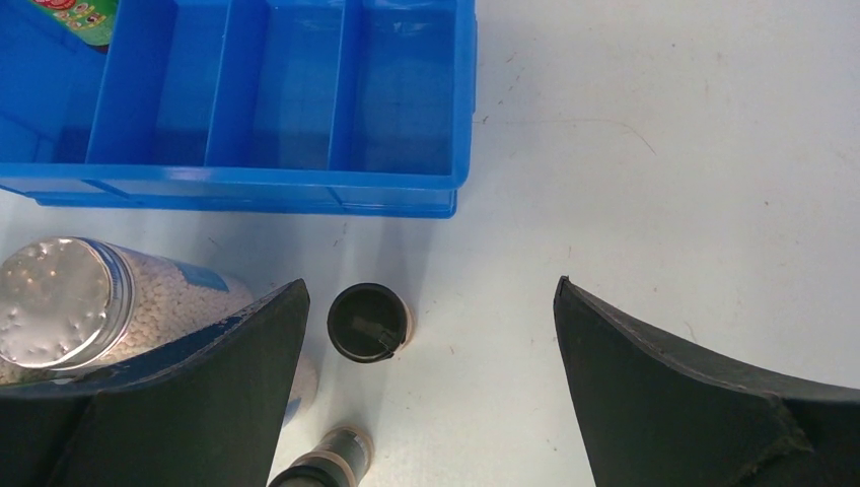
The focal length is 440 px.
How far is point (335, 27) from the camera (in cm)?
37.3
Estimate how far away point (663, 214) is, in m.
0.339
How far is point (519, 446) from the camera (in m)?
0.308
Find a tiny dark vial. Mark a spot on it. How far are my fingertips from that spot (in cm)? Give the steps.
Where the fingertips would meet: at (429, 293), depth ≈ 14.9 cm
Tiny dark vial: at (368, 321), depth ≈ 22.4 cm
Ahead = object depth − fingertip depth = 22.4 − 14.9 = 7.5 cm
Right of the fingertips ≈ -3.2 cm
Down from the fingertips ≈ 2.3 cm
Distance = √(ahead² + right² + down²) = √(7.5² + (-3.2)² + 2.3²) = 8.5 cm
